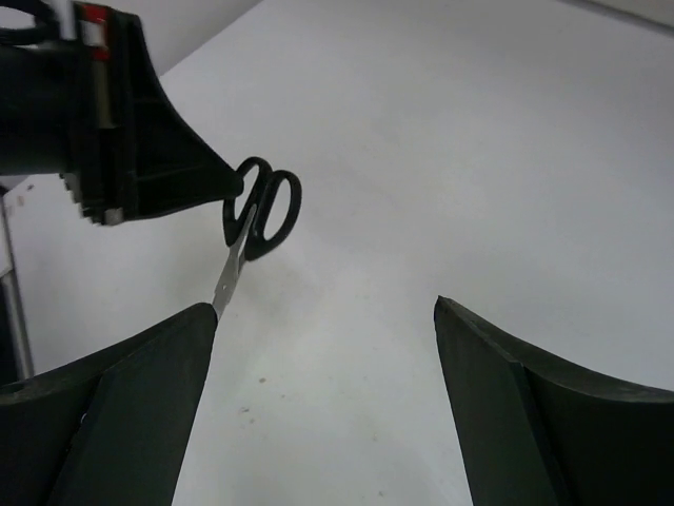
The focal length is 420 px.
The surface at (313, 278) sits 15.1 inches from the camera.
The surface at (280, 454) and the surface at (436, 84) differ in depth, and the closer of them is the surface at (280, 454).
From the lens, the surface at (115, 21) is about 7.0 inches away.
The range offset of the surface at (424, 423) beyond the surface at (510, 388) is 8.4 inches.
Measured from the camera, the surface at (543, 470) is 2.8 inches away.
